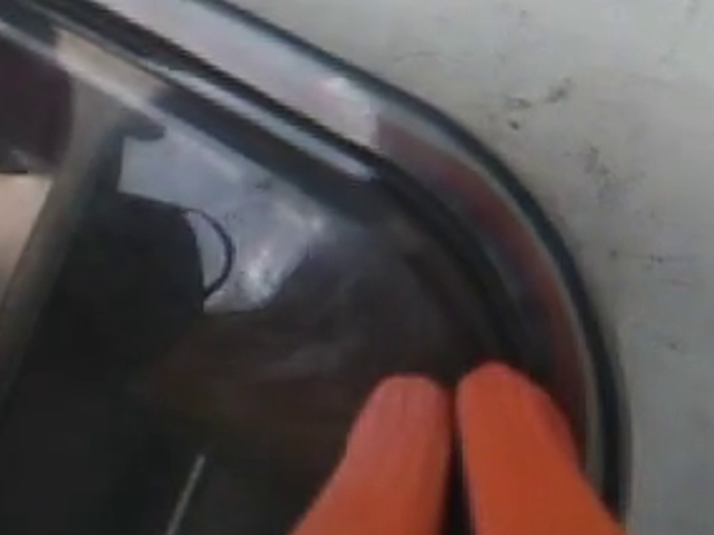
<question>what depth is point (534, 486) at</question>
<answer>around 9.4 cm</answer>
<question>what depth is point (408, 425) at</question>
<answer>around 10.4 cm</answer>
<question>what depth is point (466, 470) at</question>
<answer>around 9.8 cm</answer>
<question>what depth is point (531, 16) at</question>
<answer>around 20.1 cm</answer>
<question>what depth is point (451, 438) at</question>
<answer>around 10.2 cm</answer>
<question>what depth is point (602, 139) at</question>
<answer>around 19.6 cm</answer>
